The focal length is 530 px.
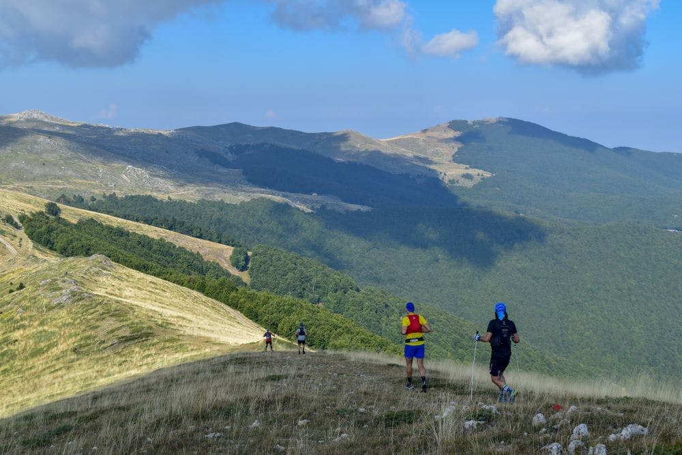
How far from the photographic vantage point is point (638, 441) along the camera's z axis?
905cm

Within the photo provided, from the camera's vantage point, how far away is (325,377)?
20.2 metres

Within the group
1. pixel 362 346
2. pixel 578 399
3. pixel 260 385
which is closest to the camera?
pixel 578 399

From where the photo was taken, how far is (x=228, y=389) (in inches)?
674

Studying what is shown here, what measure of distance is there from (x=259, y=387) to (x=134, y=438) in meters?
5.44

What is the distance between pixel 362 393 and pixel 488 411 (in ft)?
16.8

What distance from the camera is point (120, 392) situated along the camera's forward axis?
70.4ft

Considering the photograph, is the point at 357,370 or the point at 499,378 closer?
the point at 499,378

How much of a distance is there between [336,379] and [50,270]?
47.5m

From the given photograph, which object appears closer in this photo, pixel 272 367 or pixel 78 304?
pixel 272 367

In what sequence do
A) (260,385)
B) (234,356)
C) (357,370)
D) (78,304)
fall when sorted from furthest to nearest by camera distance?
(78,304) → (234,356) → (357,370) → (260,385)

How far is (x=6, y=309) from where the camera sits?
150ft

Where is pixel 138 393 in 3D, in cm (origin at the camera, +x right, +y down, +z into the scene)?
(-754, 618, 1969)

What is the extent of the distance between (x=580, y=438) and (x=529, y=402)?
3.93m

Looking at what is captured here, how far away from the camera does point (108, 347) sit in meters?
37.5

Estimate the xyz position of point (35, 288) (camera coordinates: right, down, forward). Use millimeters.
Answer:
(-28297, 5615, 49031)

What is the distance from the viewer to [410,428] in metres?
11.4

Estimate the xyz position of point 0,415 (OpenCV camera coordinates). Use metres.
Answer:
(-15.41, 8.51, 23.97)

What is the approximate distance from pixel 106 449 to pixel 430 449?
22.4ft

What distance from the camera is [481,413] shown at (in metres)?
11.5

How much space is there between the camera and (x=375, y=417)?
1270 centimetres

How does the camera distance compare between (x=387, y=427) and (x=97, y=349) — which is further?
(x=97, y=349)

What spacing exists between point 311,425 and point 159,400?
6122 mm
